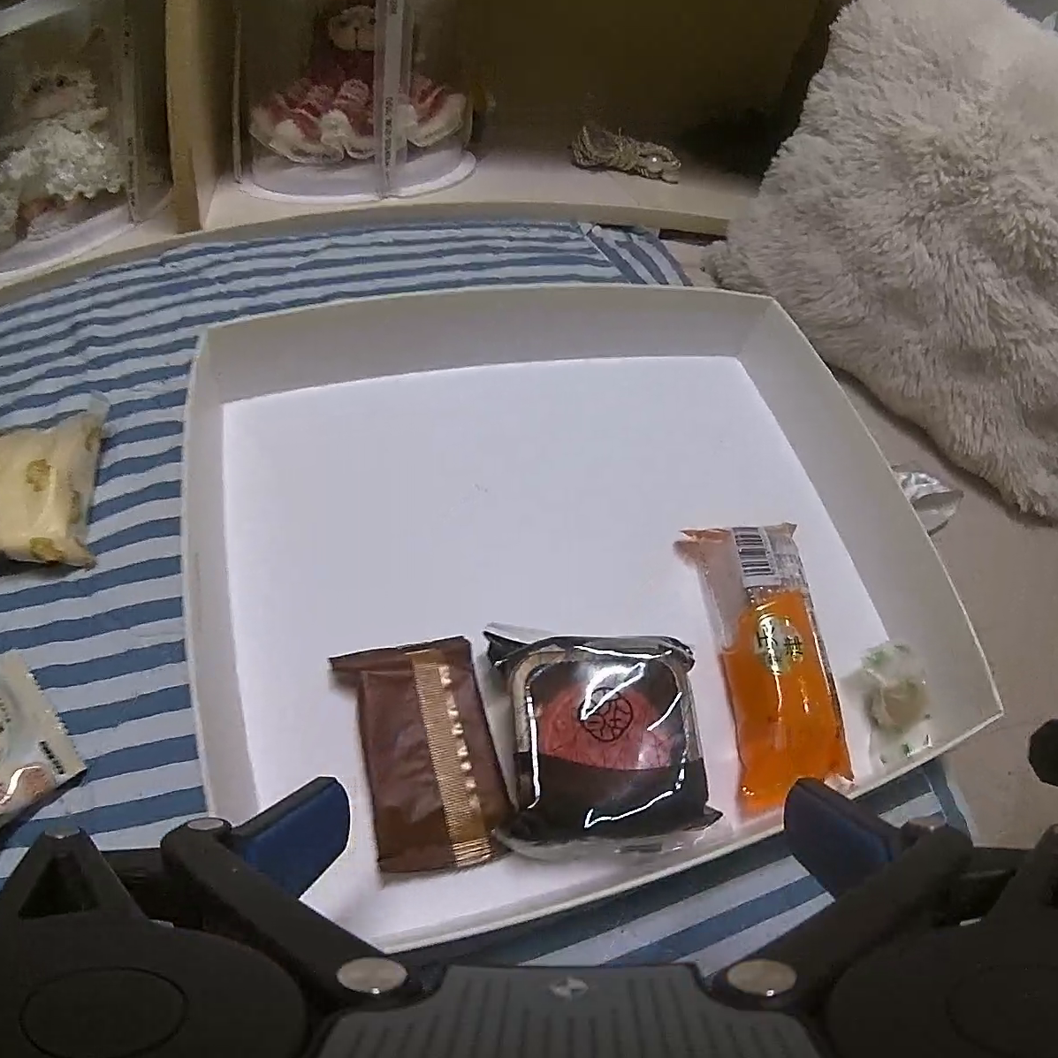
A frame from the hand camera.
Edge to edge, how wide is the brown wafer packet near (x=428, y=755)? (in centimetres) Roughly 4.9 cm.
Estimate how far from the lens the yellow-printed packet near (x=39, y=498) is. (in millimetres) It's about 221 mm away.
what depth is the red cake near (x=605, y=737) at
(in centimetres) About 23.3 cm from the camera.
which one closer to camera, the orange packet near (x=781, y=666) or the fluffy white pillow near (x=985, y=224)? The orange packet.
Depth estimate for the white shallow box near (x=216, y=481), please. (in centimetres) Roughly 26.1 cm from the viewpoint.
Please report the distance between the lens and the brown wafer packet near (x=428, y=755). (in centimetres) About 23.4 cm.
